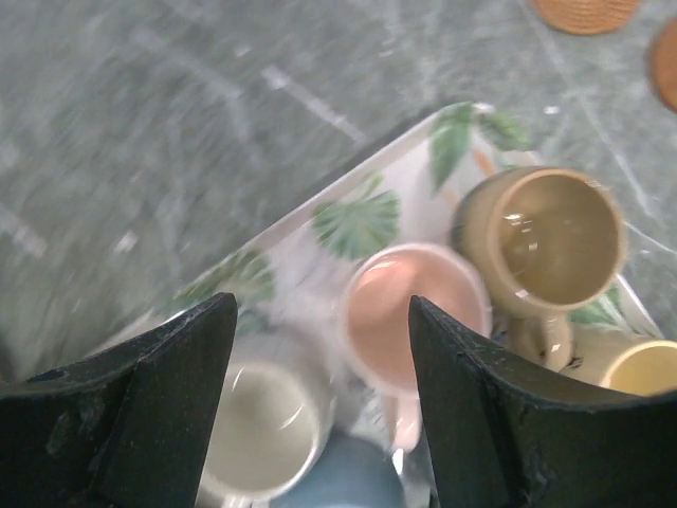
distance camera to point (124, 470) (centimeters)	7.5
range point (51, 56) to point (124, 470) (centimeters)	37.7
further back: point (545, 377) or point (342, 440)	point (342, 440)
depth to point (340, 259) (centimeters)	32.7
